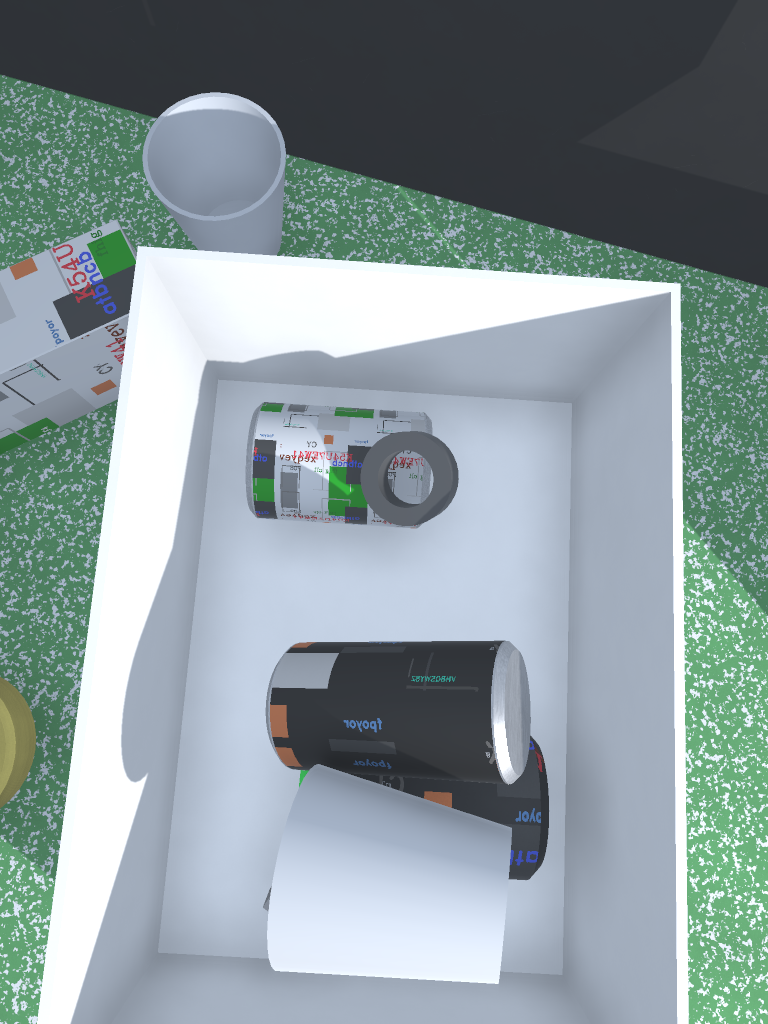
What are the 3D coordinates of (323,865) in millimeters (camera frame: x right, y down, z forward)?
(-25, 145, 292)

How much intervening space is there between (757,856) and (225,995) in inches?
13.32

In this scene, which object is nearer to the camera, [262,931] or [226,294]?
[226,294]

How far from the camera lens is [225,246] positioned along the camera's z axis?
0.467 metres

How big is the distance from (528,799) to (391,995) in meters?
0.142

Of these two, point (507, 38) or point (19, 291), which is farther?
point (507, 38)

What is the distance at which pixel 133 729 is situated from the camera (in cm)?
36.5

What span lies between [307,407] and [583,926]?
345 mm

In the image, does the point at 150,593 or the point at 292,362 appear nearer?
the point at 150,593

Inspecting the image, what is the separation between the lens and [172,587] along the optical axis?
42.1 centimetres

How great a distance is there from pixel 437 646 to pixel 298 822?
0.333 ft

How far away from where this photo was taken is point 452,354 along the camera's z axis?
1.423 feet

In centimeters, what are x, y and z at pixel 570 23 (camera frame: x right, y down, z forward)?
(16.7, -43.9, 64.2)

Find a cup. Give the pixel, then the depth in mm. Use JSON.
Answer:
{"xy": [387, 885], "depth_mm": 289}

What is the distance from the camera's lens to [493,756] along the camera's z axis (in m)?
0.314

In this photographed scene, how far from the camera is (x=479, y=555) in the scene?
48.7cm

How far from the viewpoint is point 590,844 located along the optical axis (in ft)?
1.337

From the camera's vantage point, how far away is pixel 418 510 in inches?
15.57
